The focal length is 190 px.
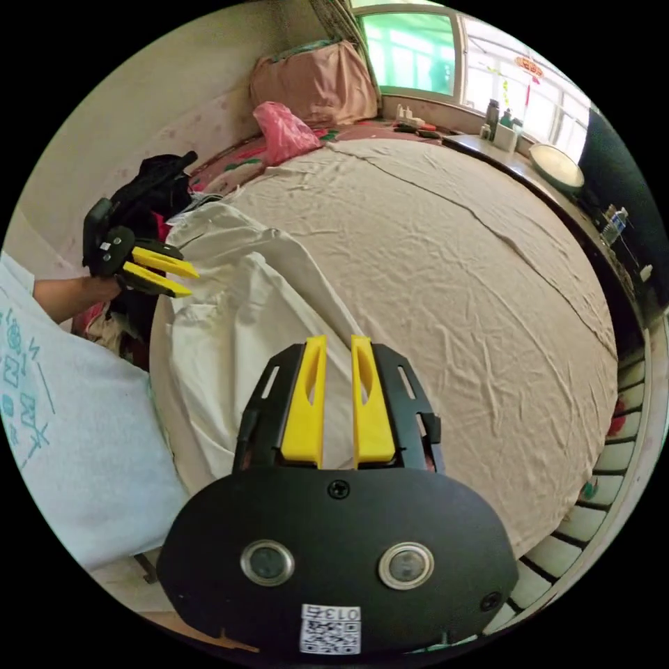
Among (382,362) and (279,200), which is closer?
(382,362)

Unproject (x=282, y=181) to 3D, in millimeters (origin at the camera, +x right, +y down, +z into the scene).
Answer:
(-157, -458, 442)

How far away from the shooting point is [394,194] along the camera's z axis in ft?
1.18

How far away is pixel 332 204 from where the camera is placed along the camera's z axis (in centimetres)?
36.7

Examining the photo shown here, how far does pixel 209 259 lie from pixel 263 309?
0.735 feet

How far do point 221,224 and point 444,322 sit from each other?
501 millimetres

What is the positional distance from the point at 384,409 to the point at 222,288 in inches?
14.02

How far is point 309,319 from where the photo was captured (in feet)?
0.85

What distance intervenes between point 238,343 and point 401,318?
236mm

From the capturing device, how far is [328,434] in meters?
0.22

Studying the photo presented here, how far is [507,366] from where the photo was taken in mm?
218

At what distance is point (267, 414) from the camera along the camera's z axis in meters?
0.07

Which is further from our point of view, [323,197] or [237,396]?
[323,197]

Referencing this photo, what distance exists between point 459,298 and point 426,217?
196 millimetres

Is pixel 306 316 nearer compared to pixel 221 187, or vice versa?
pixel 306 316

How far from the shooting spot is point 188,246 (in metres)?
0.36

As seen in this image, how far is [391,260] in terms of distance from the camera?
0.30 metres

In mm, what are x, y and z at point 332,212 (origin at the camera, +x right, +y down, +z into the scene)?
(-10, -268, 358)

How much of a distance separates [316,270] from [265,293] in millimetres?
81

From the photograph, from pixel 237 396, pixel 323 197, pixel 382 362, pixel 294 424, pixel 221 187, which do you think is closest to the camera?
pixel 294 424

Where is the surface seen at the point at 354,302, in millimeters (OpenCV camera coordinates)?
(25, -56, 280)

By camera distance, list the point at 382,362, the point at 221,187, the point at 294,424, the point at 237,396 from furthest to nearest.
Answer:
the point at 221,187, the point at 237,396, the point at 382,362, the point at 294,424

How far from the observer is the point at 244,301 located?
0.897 ft
